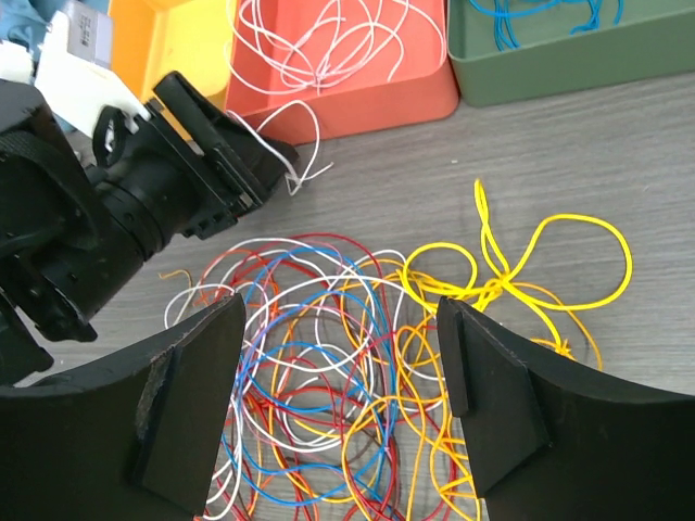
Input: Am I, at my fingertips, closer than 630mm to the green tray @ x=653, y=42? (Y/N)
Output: Y.
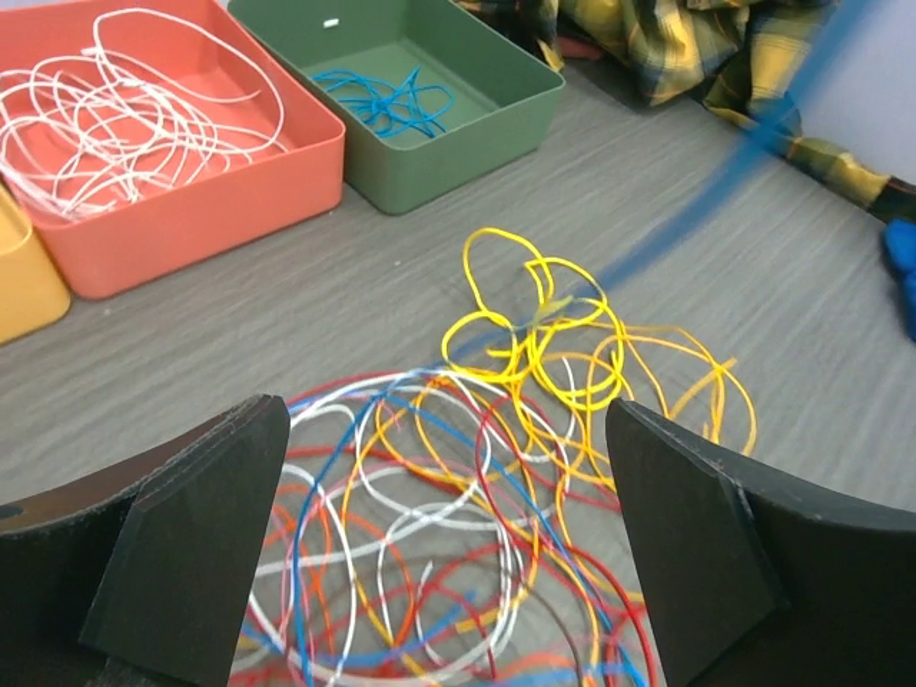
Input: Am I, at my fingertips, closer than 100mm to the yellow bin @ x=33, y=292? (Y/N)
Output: N.
